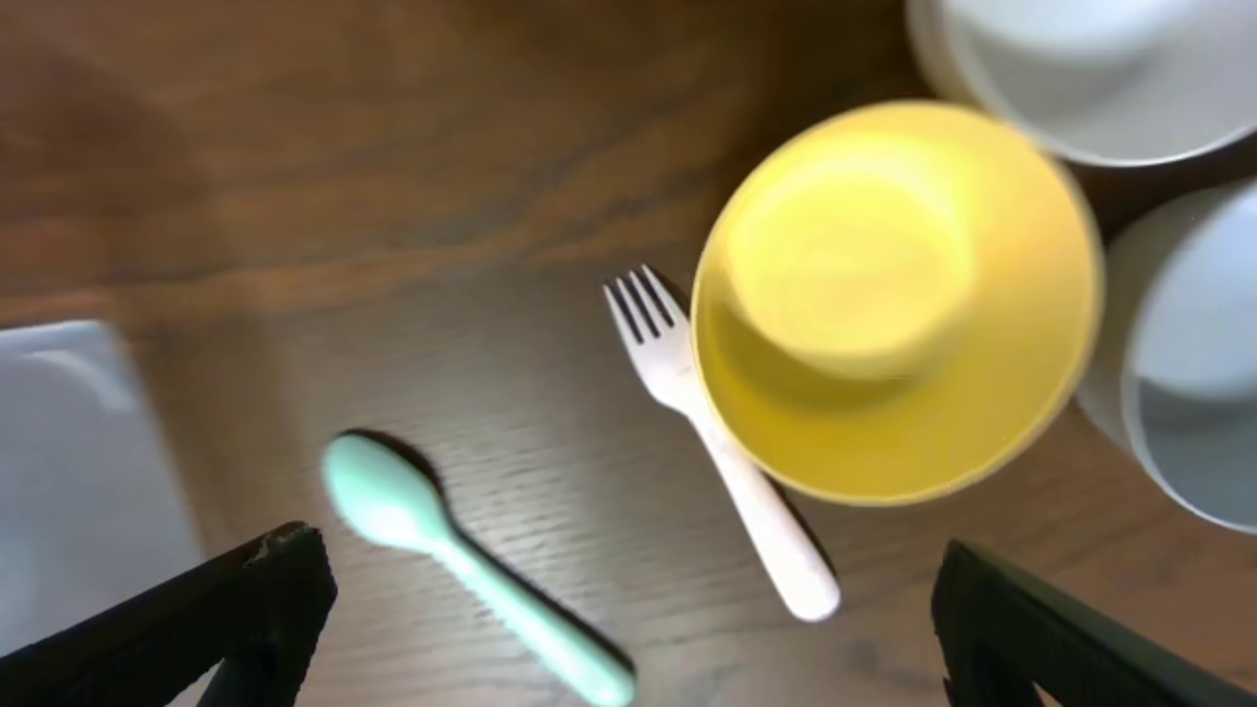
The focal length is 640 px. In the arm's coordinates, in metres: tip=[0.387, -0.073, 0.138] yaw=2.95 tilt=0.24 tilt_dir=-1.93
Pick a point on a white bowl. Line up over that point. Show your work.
White bowl: pixel (1120, 77)
Going straight down, the gripper lands at: (608, 373)
Gap right in the picture ~ 0.170 m
Gap up in the picture ~ 0.103 m
Picture right, in the arm's axes = (cos(yaw), sin(yaw)) = (cos(2.95), sin(2.95)) = (-0.982, 0.190)
Picture up, in the arm's axes = (-sin(yaw), cos(yaw)) = (-0.190, -0.982)
Move = gap right * picture right + gap up * picture up = 0.170 * (-0.982, 0.190) + 0.103 * (-0.190, -0.982) = (-0.187, -0.069) m
Goal = tip + move = (0.387, -0.073) + (-0.187, -0.069) = (0.200, -0.142) m
Length of the move = sqrt((-0.187)**2 + (-0.069)**2) = 0.199 m
Already lined up (within 0.02 m)? 0.199 >= 0.02, so no
